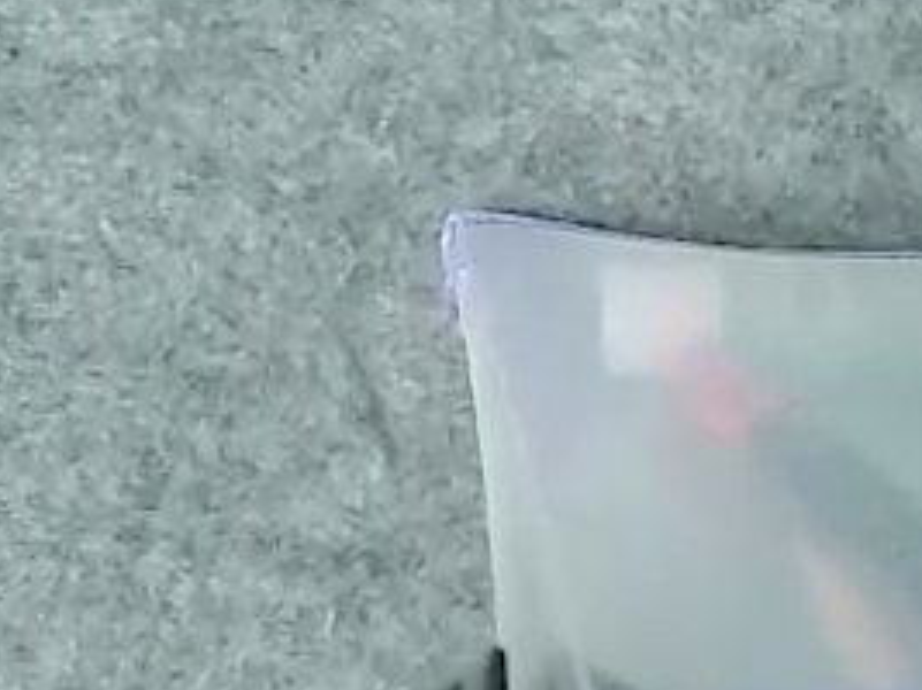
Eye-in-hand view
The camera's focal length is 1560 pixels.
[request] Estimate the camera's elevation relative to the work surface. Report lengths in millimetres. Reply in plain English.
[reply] The lens's height over the work surface is 282 millimeters.
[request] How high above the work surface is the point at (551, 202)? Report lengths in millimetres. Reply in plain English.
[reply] Relative to the work surface, the height of the point at (551, 202) is 0 millimeters.
